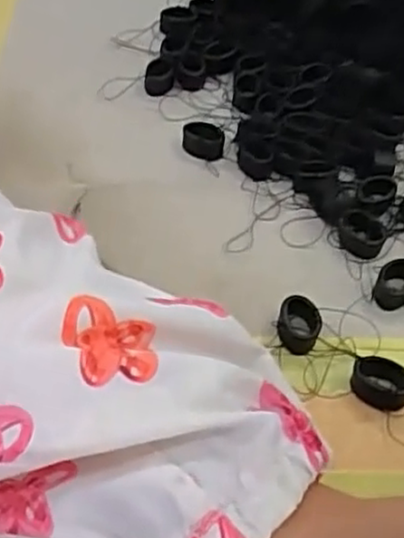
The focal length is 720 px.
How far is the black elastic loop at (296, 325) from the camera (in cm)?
26.4
